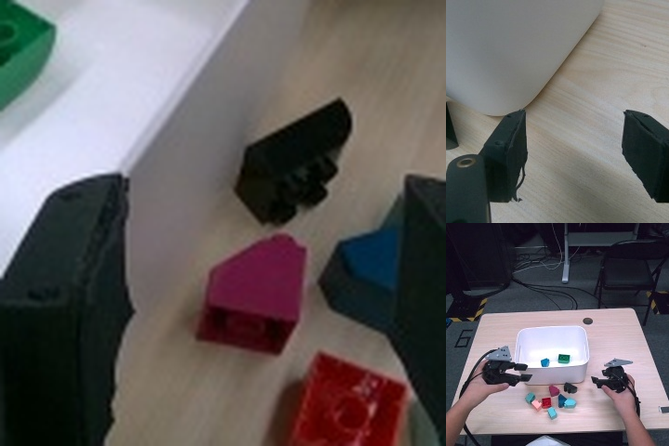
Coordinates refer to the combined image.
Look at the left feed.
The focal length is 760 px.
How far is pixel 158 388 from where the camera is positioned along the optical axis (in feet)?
0.868

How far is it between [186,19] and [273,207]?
0.107 metres

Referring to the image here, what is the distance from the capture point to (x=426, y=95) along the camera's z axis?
1.154ft

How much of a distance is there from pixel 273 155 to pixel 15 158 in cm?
10.3

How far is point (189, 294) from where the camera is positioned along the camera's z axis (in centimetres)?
28.4

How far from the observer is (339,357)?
0.833 feet

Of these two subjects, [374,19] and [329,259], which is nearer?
[329,259]

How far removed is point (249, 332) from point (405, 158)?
114mm

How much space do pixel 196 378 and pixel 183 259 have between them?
43mm

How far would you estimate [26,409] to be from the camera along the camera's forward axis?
0.253 feet

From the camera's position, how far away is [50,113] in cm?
31.3

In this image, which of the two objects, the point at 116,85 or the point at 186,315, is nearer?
the point at 186,315

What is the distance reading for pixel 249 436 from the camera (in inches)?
10.23

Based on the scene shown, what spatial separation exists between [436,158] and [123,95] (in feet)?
0.457

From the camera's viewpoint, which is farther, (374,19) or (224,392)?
(374,19)

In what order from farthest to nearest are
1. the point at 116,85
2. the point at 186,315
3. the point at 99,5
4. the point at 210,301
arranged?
the point at 99,5
the point at 116,85
the point at 186,315
the point at 210,301

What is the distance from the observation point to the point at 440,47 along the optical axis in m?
0.369

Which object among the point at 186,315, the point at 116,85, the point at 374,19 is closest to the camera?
the point at 186,315

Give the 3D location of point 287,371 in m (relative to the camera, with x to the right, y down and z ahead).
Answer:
(0.023, 0.053, 0.274)

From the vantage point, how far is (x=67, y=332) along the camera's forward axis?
0.075 m

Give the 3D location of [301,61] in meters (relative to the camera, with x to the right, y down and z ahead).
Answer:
(0.036, -0.076, 0.354)

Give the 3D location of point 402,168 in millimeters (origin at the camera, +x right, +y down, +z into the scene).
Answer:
(77, -23, 328)

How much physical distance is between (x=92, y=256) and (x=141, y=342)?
19.2 centimetres
